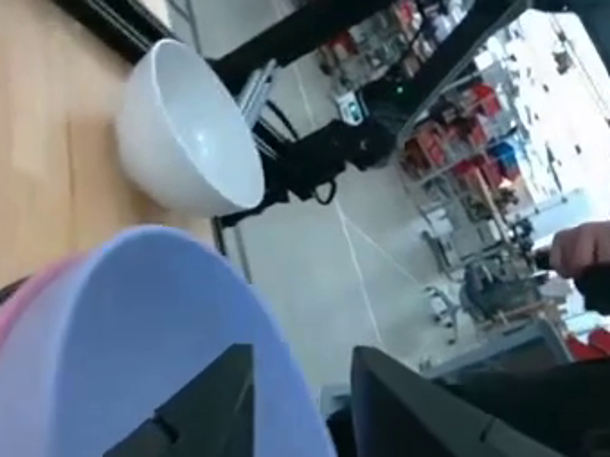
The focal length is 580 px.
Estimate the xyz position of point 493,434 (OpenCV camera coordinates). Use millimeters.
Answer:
(23, 25, 71)

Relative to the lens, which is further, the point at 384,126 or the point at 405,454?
the point at 384,126

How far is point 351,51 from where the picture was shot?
19.796 ft

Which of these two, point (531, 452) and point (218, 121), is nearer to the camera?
point (531, 452)

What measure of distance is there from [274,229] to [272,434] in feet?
9.200

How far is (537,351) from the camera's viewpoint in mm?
1358

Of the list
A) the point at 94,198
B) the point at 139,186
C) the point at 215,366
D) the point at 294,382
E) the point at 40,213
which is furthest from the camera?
the point at 139,186

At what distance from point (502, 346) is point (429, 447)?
1.424 m

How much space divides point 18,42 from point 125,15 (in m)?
0.163

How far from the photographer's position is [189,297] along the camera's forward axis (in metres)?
0.195

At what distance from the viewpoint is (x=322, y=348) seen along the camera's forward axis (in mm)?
2947

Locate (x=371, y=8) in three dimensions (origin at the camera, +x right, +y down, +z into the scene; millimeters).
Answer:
(61, -206, 571)

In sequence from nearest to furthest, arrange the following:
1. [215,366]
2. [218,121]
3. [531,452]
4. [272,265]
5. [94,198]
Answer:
1. [531,452]
2. [215,366]
3. [94,198]
4. [218,121]
5. [272,265]

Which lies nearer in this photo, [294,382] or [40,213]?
[294,382]

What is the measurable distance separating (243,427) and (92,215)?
1.161ft

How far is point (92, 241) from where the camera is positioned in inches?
15.38

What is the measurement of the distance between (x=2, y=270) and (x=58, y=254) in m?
0.048

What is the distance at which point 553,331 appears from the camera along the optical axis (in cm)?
137.9

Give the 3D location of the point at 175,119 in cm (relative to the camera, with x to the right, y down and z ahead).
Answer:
(-11.4, -9.4, 50.8)

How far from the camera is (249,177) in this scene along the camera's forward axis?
0.518m

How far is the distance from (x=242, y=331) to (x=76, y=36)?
37.5 centimetres

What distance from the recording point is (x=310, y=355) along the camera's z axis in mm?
2774

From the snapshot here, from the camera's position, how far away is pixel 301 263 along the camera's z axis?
123.82 inches
